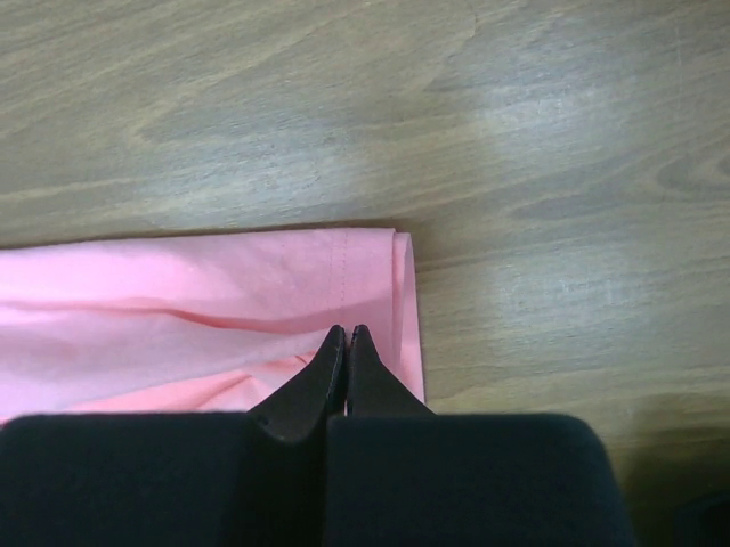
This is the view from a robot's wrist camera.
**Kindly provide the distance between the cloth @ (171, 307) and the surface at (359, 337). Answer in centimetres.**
approx 13.1 cm

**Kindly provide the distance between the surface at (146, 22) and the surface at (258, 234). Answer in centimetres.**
approx 10.4 cm

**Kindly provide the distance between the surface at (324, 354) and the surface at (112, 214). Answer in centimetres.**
approx 16.7 cm

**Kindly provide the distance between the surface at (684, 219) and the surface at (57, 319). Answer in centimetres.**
approx 30.4 cm

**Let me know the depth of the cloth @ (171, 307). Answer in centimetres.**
Looks like 22.1 cm.

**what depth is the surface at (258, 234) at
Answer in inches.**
The camera is 8.3 in from the surface at (258, 234).

